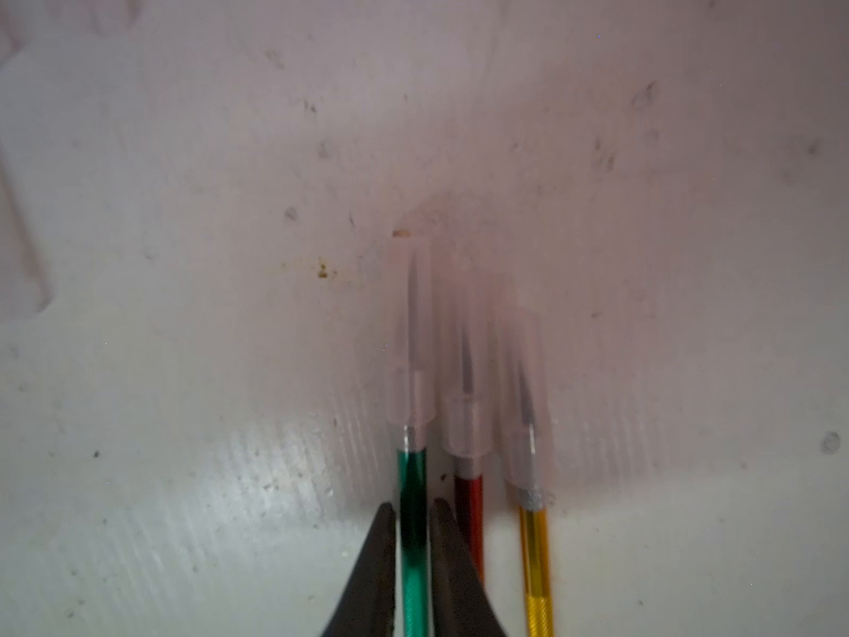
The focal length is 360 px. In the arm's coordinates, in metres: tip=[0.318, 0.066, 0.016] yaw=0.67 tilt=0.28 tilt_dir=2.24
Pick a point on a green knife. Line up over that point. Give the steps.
Green knife: pixel (414, 551)
Going straight down, the gripper lands at: (418, 521)
Offset right in the picture ≈ -0.001 m
Offset up in the picture ≈ -0.004 m
Picture right, in the arm's axes = (cos(yaw), sin(yaw)) = (cos(0.67), sin(0.67)) = (0.784, 0.621)
Picture up, in the arm's axes = (-sin(yaw), cos(yaw)) = (-0.621, 0.784)
Move = offset right × picture right + offset up × picture up = -0.001 × (0.784, 0.621) + (-0.004) × (-0.621, 0.784) = (0.002, -0.004) m
Goal = tip + move = (0.318, 0.066) + (0.002, -0.004) = (0.320, 0.062) m
Distance to move = √(0.002² + (-0.004)²) = 0.004 m
Already lined up (within 0.02 m)? 0.004 < 0.02, so yes
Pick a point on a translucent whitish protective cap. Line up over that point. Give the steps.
Translucent whitish protective cap: pixel (408, 353)
Going straight down, the gripper lands at: (418, 521)
Offset right in the picture ≈ -0.003 m
Offset up in the picture ≈ 0.041 m
Picture right, in the arm's axes = (cos(yaw), sin(yaw)) = (cos(0.67), sin(0.67)) = (0.784, 0.621)
Picture up, in the arm's axes = (-sin(yaw), cos(yaw)) = (-0.621, 0.784)
Move = offset right × picture right + offset up × picture up = -0.003 × (0.784, 0.621) + 0.041 × (-0.621, 0.784) = (-0.028, 0.030) m
Goal = tip + move = (0.318, 0.066) + (-0.028, 0.030) = (0.290, 0.096) m
Distance to move = √((-0.028)² + 0.030²) = 0.041 m
Already lined up (within 0.02 m)? 0.041 ≥ 0.02, so no
